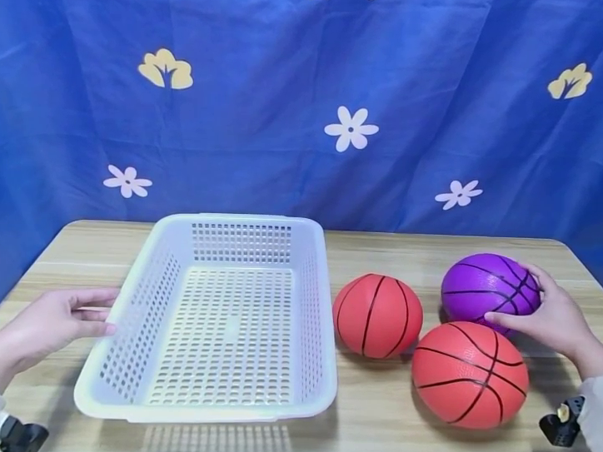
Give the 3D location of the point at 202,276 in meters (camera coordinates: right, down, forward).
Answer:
(-0.163, 0.092, 0.660)

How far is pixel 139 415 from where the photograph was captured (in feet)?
1.280

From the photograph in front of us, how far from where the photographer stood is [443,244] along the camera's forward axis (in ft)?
2.631

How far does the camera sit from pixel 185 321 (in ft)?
1.918

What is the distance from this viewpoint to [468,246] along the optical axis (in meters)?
0.807

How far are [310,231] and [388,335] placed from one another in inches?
8.73

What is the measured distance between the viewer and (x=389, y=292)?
1.685 feet

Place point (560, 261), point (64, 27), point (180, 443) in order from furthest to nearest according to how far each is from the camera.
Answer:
1. point (560, 261)
2. point (64, 27)
3. point (180, 443)

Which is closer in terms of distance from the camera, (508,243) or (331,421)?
(331,421)

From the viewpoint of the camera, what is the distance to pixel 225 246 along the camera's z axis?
66.9 centimetres

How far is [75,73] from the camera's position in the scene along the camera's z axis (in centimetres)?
55.6

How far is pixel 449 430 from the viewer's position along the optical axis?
19.34 inches

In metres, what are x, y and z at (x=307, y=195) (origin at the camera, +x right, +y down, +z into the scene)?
(0.011, -0.062, 0.721)

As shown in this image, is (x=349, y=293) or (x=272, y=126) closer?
(x=349, y=293)

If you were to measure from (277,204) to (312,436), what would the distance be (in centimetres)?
41.8

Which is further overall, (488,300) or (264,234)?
(264,234)

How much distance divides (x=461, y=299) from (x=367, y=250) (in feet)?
0.752

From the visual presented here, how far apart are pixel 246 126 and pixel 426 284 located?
16.98 inches

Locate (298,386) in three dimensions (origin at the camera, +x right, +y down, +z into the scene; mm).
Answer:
(-4, 230, 515)

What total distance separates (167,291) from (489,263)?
0.475 meters

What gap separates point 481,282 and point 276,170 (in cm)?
38.0

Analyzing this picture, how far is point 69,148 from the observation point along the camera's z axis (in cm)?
65.0

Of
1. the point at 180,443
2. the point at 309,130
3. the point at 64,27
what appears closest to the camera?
the point at 180,443
